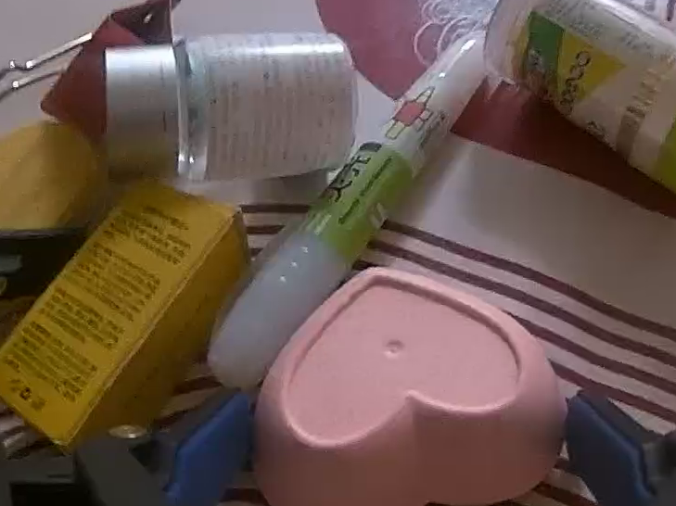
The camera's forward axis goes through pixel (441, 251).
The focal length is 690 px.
**Question:** With axes x right, y forward, z up, give the vector in centimetres that goes from the camera to the silver lid.
**Answer:** (-6.7, 16.0, 3.4)

